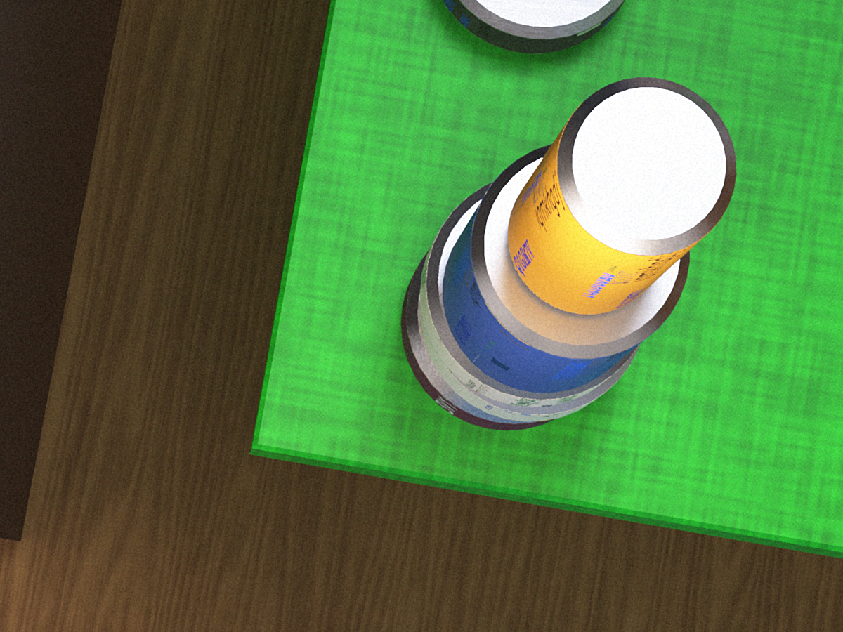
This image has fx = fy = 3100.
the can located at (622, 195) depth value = 0.90 meters
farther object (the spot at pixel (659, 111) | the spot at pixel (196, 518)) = The spot at pixel (196, 518)
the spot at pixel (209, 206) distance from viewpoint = 2.00 meters
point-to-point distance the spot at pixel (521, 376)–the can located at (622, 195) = 0.21 meters
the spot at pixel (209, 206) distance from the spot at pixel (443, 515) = 0.25 meters
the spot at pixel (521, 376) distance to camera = 1.10 meters
